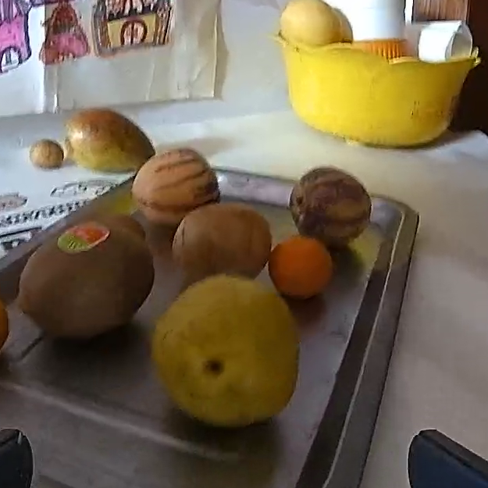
[request] If paper is unrolled rightward across the image from beyond both, which of the large yellow fruit seen at [228, 340] or the lemon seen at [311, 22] vanishes under it first?
[reply] The large yellow fruit.
[request] Scanning the picture left to right like English text, which would you reach first, the lemon or the large yellow fruit seen at [228, 340]?
[reply] The large yellow fruit.
